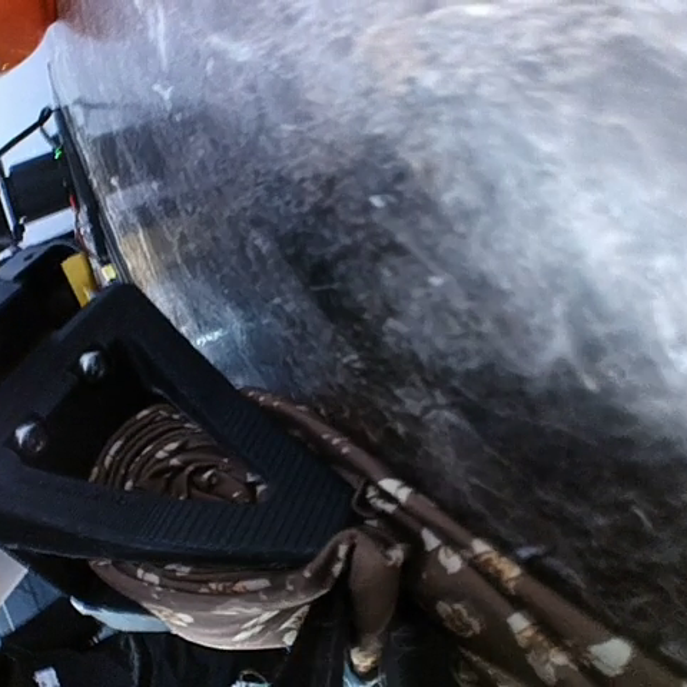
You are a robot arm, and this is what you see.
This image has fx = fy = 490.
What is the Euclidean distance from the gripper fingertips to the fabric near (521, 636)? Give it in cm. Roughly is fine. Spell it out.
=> Five centimetres.
